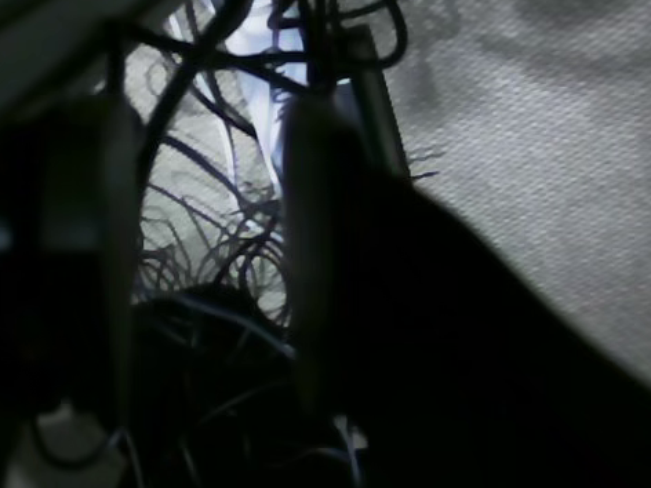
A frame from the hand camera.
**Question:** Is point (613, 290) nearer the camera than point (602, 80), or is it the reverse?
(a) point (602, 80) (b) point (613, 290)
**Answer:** (a)

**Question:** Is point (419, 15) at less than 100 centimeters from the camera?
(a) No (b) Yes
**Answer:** (b)

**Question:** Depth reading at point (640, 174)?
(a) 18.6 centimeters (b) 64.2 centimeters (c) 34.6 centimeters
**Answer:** (b)

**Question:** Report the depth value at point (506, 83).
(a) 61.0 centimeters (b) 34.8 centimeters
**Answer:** (a)

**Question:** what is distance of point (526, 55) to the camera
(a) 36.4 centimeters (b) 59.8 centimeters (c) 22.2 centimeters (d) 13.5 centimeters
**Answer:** (b)

